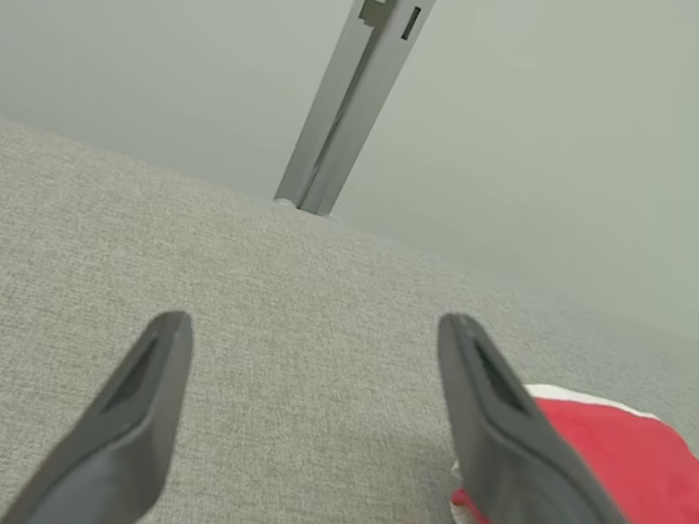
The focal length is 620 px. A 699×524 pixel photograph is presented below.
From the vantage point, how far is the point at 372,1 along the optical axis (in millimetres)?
662

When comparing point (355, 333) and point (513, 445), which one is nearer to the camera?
point (513, 445)

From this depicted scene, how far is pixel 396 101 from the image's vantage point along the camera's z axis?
0.725 meters

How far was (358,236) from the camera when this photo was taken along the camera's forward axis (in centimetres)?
44.6

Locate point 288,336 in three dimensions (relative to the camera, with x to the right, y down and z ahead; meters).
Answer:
(-0.030, 0.037, 0.300)

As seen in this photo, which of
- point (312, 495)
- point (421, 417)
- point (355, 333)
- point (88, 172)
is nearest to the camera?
point (312, 495)

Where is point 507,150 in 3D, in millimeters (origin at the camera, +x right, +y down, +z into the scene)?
(194, -138, 786)

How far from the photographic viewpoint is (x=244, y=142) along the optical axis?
0.710 meters

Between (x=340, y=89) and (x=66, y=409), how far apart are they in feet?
1.836

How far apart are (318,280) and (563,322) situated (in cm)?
21.6

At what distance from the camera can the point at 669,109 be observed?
0.803 meters

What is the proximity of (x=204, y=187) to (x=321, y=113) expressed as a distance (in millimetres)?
324

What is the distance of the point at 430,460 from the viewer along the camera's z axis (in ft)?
0.885

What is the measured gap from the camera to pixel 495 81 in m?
0.736

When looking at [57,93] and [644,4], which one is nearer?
[57,93]

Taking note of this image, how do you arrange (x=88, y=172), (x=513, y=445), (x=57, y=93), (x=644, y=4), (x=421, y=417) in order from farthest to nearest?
1. (x=644, y=4)
2. (x=57, y=93)
3. (x=88, y=172)
4. (x=421, y=417)
5. (x=513, y=445)

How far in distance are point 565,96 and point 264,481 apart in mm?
672

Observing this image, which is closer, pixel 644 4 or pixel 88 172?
pixel 88 172

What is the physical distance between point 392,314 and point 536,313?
0.512 feet

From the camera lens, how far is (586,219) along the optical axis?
2.831 ft

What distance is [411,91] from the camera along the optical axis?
2.369ft

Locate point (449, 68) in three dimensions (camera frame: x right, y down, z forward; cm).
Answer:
(11.2, -21.9, 71.7)

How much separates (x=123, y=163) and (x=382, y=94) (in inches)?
15.23
